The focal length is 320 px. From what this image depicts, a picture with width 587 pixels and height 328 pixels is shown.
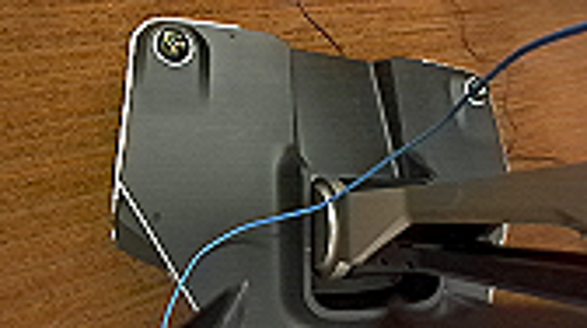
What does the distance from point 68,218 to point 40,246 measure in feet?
0.212

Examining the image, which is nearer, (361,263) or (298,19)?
(361,263)

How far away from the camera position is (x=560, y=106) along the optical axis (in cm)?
119.1

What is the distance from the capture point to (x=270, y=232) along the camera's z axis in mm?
403

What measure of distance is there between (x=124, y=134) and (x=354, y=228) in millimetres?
297

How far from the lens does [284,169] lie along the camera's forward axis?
1.424 feet

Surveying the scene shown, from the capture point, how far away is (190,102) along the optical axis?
0.424 metres

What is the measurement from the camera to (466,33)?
104.2 centimetres

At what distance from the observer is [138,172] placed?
1.264 ft

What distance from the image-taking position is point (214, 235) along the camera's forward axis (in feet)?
1.275

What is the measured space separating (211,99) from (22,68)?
1.536 ft

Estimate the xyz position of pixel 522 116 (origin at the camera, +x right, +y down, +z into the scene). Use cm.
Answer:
(80.1, -16.6, 110.8)

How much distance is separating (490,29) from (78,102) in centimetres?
123.6

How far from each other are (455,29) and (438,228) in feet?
3.202

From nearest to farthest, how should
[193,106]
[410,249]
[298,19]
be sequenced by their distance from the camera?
[410,249] → [193,106] → [298,19]

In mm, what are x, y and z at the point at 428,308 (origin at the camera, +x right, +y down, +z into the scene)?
(192, 207, 452)

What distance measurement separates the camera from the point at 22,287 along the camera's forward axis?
576 millimetres

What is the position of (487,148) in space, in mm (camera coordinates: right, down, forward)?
(371, -30, 606)

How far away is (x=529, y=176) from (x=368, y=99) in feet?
1.242

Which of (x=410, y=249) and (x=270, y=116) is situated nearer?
(x=410, y=249)

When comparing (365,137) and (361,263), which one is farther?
(365,137)

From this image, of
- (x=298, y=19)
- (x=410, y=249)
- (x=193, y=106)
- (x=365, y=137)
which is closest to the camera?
(x=410, y=249)

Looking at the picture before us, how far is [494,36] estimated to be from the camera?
107.9 centimetres
